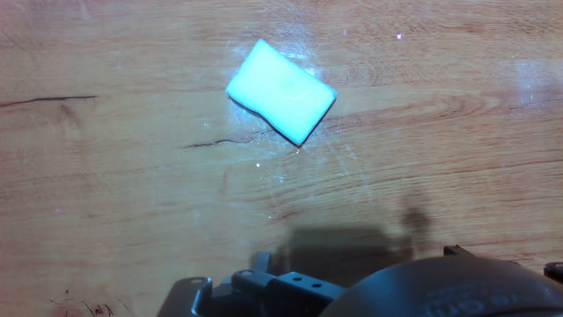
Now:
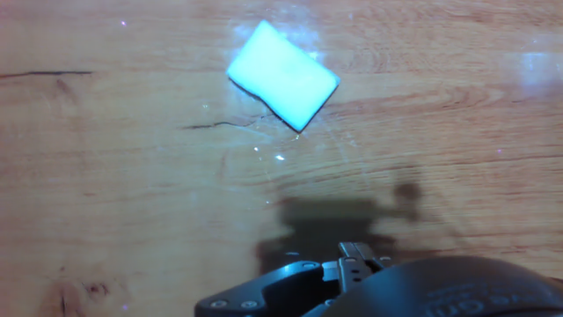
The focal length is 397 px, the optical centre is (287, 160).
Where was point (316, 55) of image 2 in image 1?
[313, 70]
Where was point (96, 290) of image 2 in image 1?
[100, 312]
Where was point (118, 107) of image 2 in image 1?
[121, 129]
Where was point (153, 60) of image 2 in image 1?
[154, 82]
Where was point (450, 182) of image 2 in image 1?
[452, 191]
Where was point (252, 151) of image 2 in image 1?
[254, 167]
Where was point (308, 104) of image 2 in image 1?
[306, 118]
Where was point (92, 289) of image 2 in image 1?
[97, 311]
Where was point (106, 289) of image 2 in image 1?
[110, 310]
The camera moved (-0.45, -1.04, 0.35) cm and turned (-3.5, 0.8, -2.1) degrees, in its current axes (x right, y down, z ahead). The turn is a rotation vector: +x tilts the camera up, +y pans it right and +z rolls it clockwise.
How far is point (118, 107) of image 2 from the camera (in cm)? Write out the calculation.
Match in image 1: (121, 129)
Lens distortion: small
With the camera's turn undone = (121, 129) rotated by (3.5, -0.8, 2.1) degrees = (115, 98)
Parallax in y = 98 − 107 = -9 px, too small to triangulate
Depth by eye ≈ 41.8 cm
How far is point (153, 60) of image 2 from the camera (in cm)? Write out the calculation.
Match in image 1: (154, 82)
Lens distortion: small
With the camera's turn undone = (154, 82) rotated by (3.5, -0.8, 2.1) degrees = (149, 51)
Parallax in y = 51 − 60 = -9 px, too small to triangulate
Depth by eye ≈ 41.4 cm
